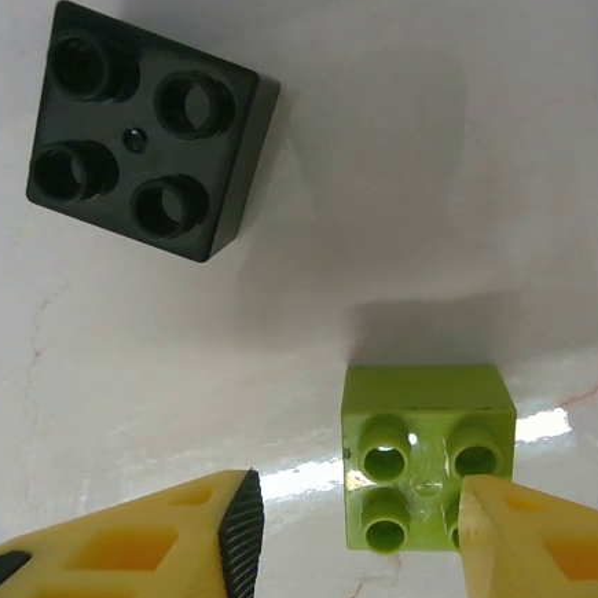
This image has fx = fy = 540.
For horizontal centring in the photo, must the black brick seen at (x=147, y=131) travel left or right?
right
Relative to the black brick seen at (x=147, y=131), how far left/right, up/down and forward/back is the small lime brick seen at (x=426, y=476), using the camera's directions? [millimetres]
45 to the right / 58 down / 17 forward
I need to know whether the small lime brick seen at (x=426, y=476) is narrow enough for fingers that open to 12 mm. Is it?
nope
